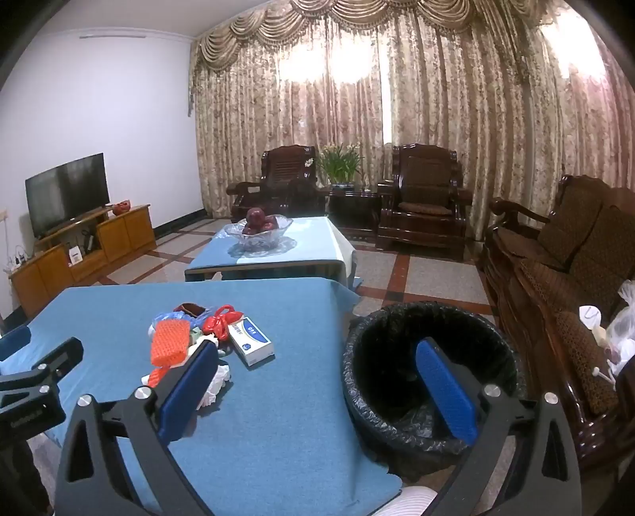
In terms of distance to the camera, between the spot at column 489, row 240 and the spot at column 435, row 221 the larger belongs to the spot at column 435, row 221.
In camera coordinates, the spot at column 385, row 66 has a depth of 204 centimetres.
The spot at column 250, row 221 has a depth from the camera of 90 centimetres.
